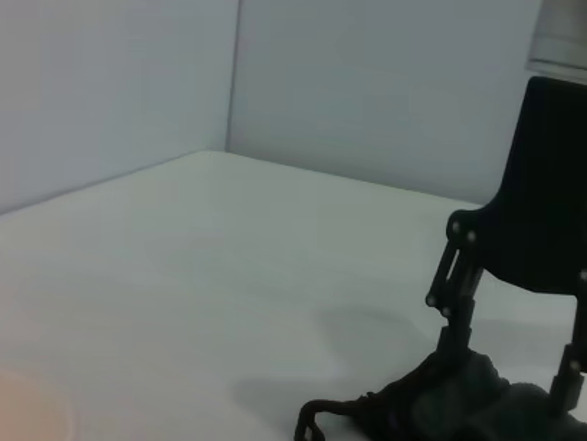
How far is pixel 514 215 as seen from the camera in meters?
0.385

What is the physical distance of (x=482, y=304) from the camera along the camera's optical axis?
62.9 centimetres

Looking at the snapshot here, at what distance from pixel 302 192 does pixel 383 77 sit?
166 mm

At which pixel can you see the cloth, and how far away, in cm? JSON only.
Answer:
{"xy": [489, 435], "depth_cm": 39.2}

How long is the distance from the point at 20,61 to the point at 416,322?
13.71 inches

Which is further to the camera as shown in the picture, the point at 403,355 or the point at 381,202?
the point at 381,202

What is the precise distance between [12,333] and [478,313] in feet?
1.011

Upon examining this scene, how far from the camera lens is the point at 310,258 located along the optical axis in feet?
2.207

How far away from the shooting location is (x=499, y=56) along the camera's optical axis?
2.886 ft

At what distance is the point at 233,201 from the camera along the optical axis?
2.618ft

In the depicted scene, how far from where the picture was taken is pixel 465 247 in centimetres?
41.1

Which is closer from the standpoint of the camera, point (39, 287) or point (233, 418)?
point (233, 418)

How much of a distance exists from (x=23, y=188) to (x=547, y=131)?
0.458 metres

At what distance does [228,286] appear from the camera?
599mm

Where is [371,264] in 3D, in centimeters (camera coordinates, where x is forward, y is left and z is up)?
(68.1, -6.1, -3.4)

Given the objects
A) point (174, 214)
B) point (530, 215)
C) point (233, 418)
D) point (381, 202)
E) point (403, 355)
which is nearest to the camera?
point (530, 215)

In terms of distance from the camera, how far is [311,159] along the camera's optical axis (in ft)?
3.202

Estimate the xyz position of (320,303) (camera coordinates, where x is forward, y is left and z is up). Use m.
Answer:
(0.588, -0.018, -0.056)
